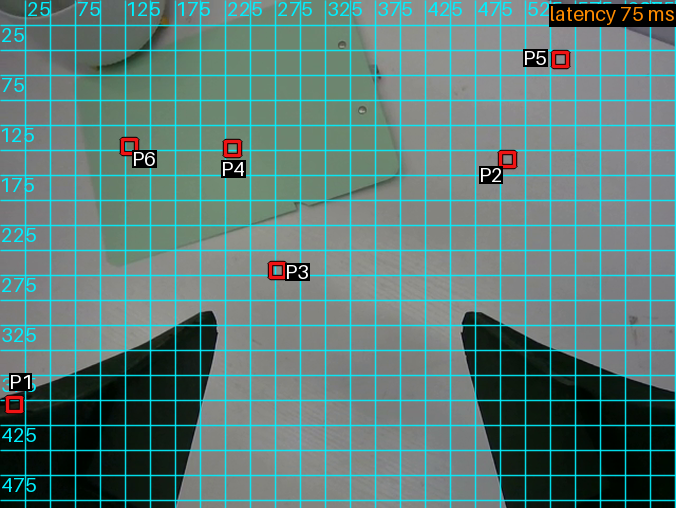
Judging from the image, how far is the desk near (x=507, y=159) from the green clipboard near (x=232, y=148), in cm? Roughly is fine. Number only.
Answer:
27
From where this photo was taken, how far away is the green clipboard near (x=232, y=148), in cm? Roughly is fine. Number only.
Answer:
42
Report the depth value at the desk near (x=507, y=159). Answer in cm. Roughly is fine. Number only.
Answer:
39
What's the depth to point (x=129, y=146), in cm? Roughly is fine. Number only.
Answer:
43
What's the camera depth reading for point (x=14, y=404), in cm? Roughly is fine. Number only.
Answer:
7
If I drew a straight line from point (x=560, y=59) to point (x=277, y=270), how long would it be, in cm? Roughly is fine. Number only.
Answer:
34
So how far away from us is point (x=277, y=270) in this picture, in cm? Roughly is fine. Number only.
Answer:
40
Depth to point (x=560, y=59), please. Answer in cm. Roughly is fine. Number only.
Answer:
39
